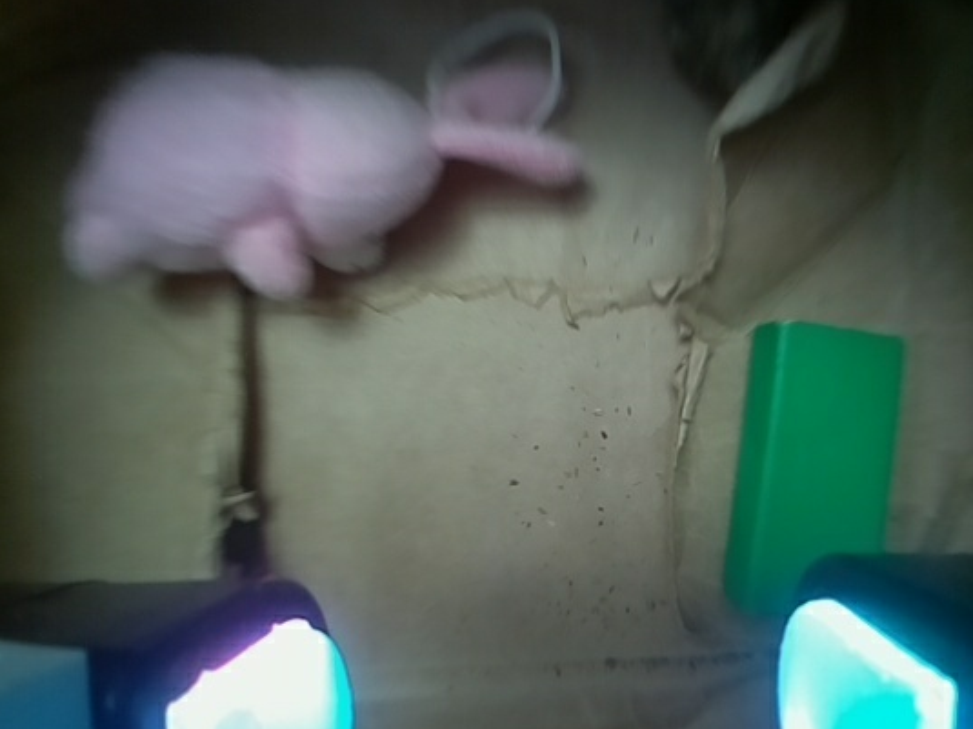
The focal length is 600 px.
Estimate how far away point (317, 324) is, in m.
0.153
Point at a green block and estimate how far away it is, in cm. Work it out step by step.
Position in the image: (817, 442)
Opposite edges: (739, 463), (889, 482)
Apparent size = √((889 − 739)² + (482 − 463)²) = 151 px
True size ≈ 3.5 cm
Depth = focal length × true size / apparent size = 600 × 3.5 / 151 = 13.9 cm
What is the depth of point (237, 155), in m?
0.117
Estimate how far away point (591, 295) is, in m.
0.155
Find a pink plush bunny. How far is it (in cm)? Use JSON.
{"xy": [235, 164], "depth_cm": 11.7}
